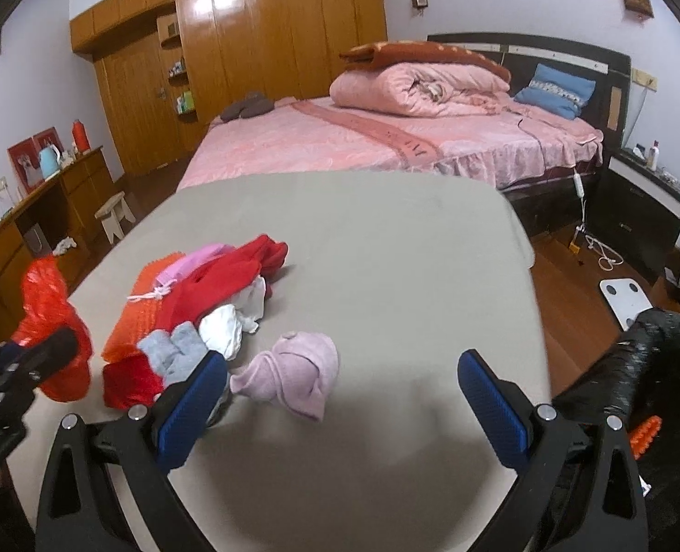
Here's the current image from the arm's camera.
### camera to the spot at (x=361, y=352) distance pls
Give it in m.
0.183m

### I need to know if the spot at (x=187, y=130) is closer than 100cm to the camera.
nope

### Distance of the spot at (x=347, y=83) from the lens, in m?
1.088m

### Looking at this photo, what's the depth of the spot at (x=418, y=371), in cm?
16.6cm

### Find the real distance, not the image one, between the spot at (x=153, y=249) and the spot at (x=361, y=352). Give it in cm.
31.5cm

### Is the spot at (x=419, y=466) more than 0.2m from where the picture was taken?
nope

